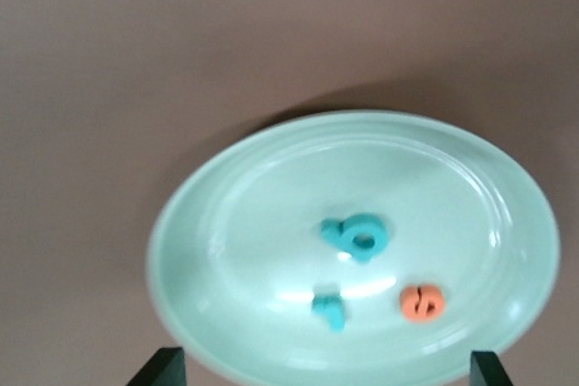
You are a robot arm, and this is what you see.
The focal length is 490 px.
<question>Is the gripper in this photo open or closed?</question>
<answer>Open</answer>
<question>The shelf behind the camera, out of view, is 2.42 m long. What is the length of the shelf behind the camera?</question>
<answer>2.42 m</answer>
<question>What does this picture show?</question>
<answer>A pale green oval-looking plate sits on a plain brownish surface with two teal pieces and one orange piece on it, and dark gripper tips show at the bottom edge.</answer>
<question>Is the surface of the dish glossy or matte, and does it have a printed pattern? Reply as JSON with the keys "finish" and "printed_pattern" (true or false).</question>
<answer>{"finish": "glossy", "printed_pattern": false}</answer>
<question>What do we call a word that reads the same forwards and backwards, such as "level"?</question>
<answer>It is called a palindrome.</answer>
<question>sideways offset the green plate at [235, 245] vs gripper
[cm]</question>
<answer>Left by 5.5 cm</answer>
